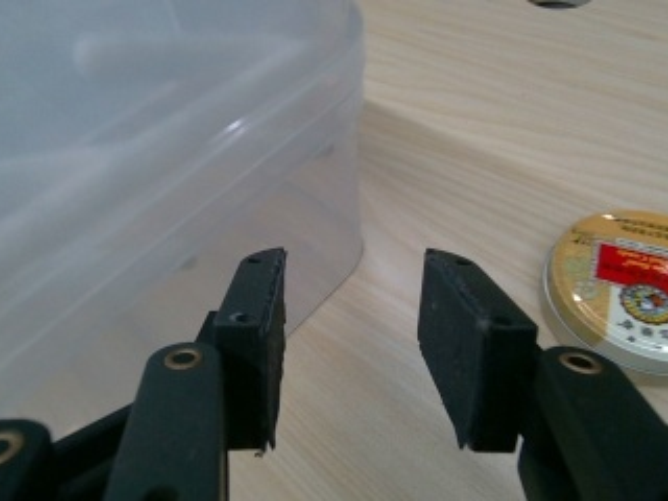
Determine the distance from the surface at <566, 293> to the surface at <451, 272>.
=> 11.1 centimeters
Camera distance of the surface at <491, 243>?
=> 22.5 centimeters
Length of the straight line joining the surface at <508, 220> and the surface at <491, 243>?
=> 1.8 centimeters
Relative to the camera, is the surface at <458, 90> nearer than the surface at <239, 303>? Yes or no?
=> no
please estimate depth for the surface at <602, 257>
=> 18.7 centimeters
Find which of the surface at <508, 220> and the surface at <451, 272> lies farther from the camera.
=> the surface at <508, 220>
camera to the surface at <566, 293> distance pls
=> 18.0 centimeters
